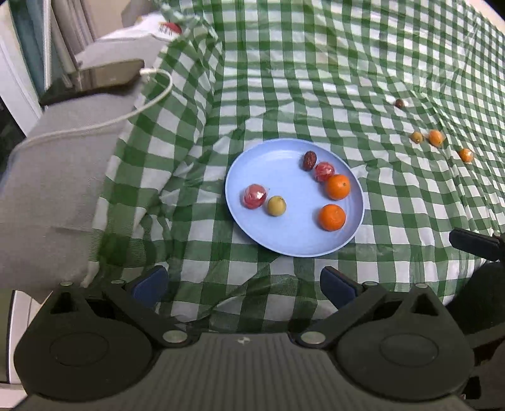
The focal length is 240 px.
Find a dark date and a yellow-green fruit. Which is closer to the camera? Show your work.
Dark date: pixel (309, 160), depth ~ 35.0 cm
Yellow-green fruit: pixel (277, 205), depth ~ 30.4 cm
Comparison: 30.4 < 35.0
Answer: yellow-green fruit
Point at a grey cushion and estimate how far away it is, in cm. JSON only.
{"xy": [47, 177], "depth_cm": 16.6}
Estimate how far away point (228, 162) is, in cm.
36.8
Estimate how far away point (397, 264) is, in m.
0.276
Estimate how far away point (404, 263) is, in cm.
27.5
